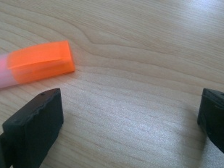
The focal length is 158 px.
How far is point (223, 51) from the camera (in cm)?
12.8
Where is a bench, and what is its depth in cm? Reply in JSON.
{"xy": [165, 46], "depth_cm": 13.1}
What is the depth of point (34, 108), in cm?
6.6
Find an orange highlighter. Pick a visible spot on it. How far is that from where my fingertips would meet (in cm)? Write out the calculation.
Where the fingertips would meet: pixel (128, 95), depth ≈ 11.2 cm
Orange highlighter: pixel (17, 71), depth ≈ 10.4 cm
Forward = object depth − fingertip depth = 10.4 − 11.2 = -0.8 cm
Right of the fingertips ≈ -7.5 cm
Down from the fingertips ≈ -1.7 cm
Straight-line distance = √(forward² + right² + down²) = √((-0.8)² + (-7.5)² + (-1.7)²) = 7.7 cm
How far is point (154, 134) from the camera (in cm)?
9.9
